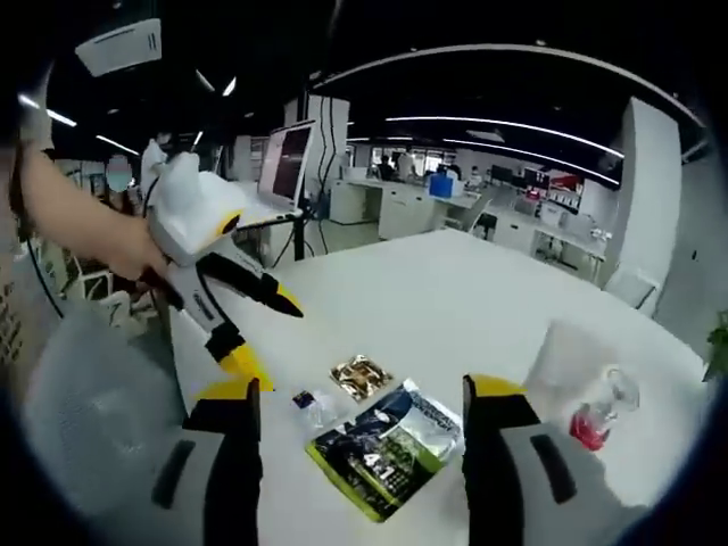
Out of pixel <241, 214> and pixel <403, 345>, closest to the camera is pixel <241, 214>.
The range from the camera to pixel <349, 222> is 370.0cm.
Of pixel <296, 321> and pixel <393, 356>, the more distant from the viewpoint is pixel <296, 321>.
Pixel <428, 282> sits 57.8cm from the camera.
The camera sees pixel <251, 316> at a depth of 39.9cm.
